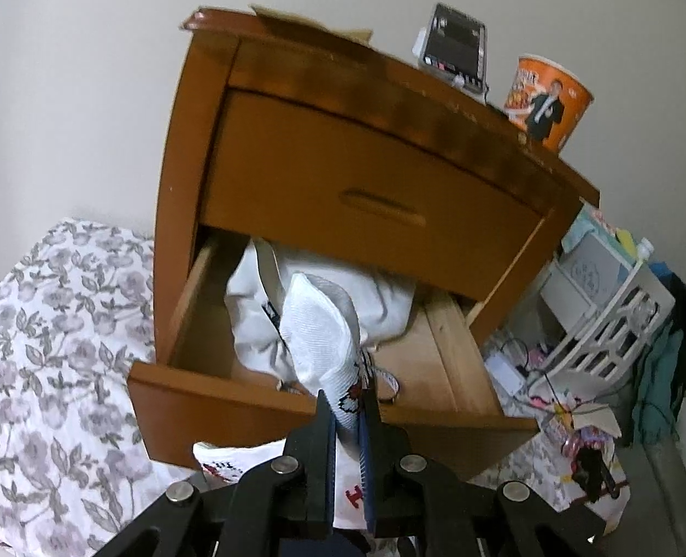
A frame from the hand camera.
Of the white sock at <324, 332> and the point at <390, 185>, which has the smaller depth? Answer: the white sock at <324, 332>
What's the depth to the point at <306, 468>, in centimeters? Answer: 7.5 centimeters
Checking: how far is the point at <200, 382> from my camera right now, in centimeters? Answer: 19.6 centimeters
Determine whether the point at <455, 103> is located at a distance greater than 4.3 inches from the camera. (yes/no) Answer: yes
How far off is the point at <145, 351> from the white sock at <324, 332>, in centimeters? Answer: 49.1 centimeters
